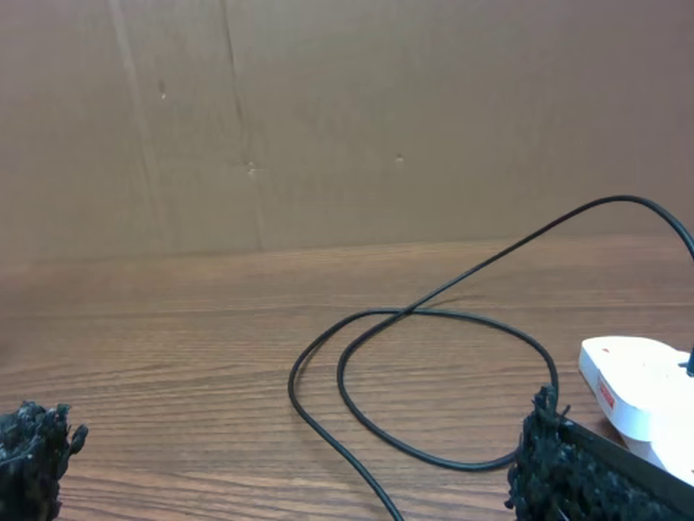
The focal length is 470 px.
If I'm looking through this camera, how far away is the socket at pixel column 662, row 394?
29.1 cm.

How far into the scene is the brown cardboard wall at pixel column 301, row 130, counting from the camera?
58.8 cm.

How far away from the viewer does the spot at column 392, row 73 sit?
55.2 cm.

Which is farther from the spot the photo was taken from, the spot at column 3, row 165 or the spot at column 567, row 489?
The spot at column 3, row 165.

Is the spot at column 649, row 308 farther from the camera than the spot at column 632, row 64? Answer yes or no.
No.

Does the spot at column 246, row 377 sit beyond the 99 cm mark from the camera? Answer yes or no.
No.

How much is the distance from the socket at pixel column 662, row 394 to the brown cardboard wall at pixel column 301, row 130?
45.2 cm.

